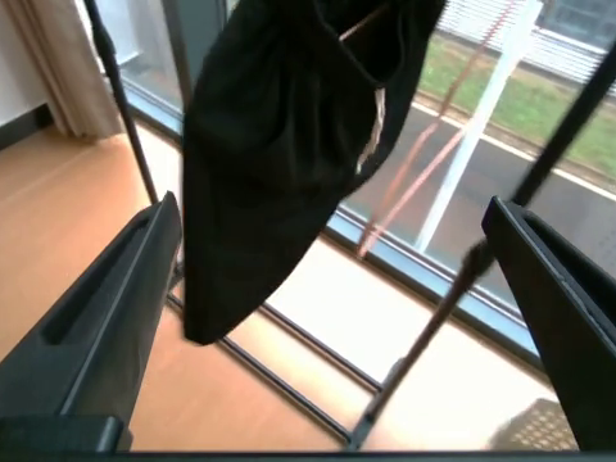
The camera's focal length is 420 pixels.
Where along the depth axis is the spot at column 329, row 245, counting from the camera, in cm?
146.6 cm

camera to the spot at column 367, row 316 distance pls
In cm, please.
132.0 cm

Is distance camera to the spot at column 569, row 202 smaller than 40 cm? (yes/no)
no

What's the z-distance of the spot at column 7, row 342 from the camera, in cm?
118.1 cm

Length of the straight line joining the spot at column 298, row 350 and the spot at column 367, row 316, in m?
0.248 m

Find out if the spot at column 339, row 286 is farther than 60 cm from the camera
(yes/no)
yes

